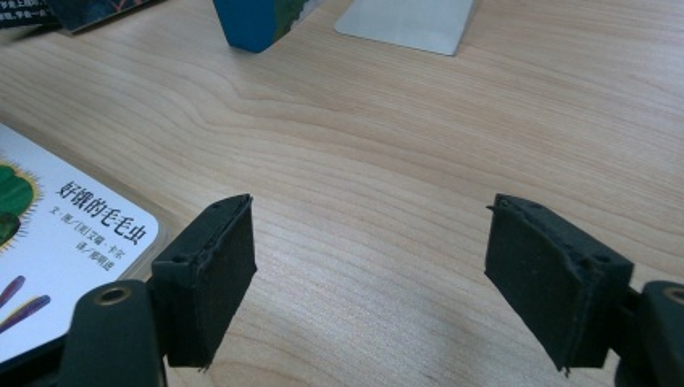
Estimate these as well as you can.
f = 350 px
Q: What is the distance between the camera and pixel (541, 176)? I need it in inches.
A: 6.2
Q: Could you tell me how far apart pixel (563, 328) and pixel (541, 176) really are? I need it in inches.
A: 4.1
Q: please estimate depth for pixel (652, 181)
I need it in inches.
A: 5.9
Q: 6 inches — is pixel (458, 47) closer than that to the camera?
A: No
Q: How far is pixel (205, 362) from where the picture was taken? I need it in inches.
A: 2.7
